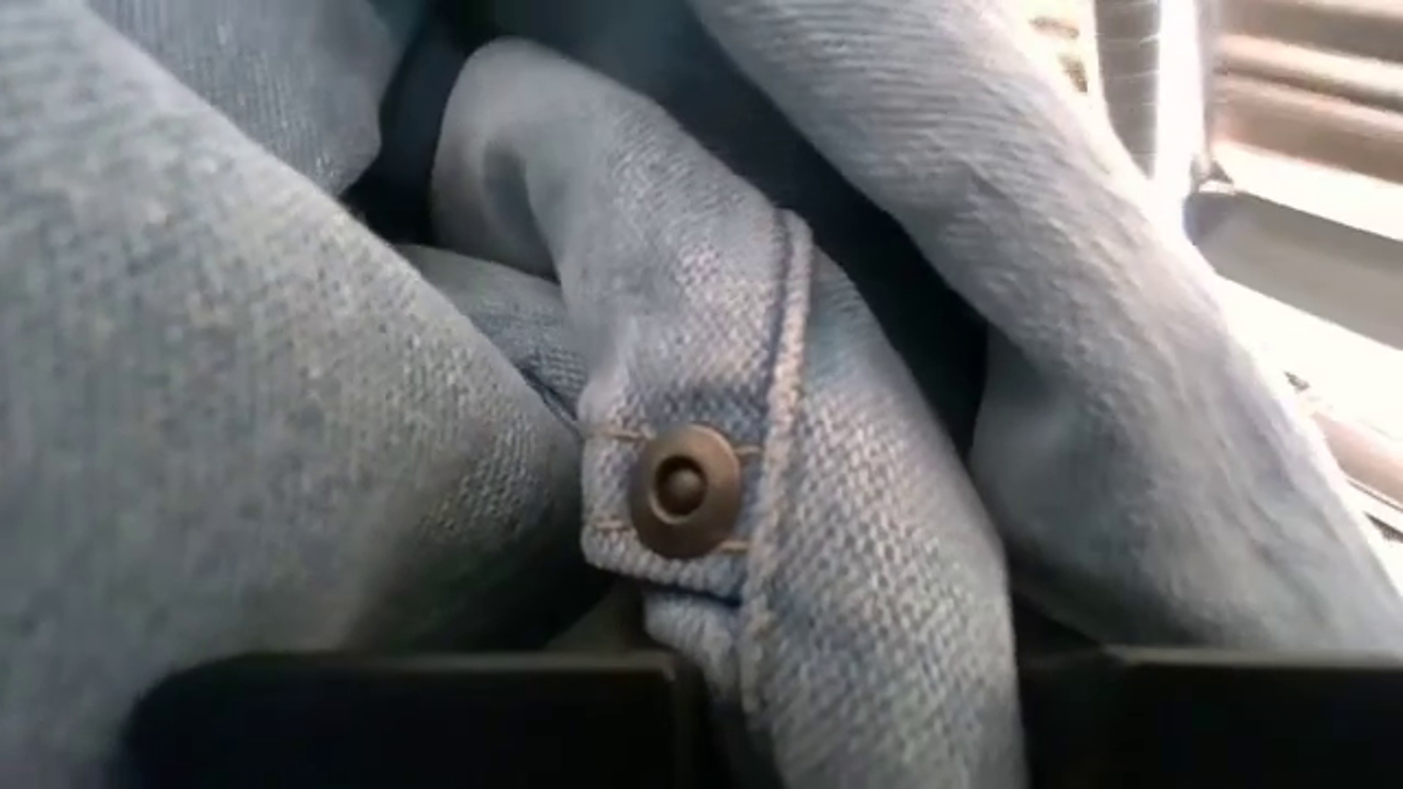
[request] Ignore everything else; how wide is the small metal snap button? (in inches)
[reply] 0.4 inches
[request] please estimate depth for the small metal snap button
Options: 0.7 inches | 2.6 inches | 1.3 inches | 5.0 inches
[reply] 2.6 inches
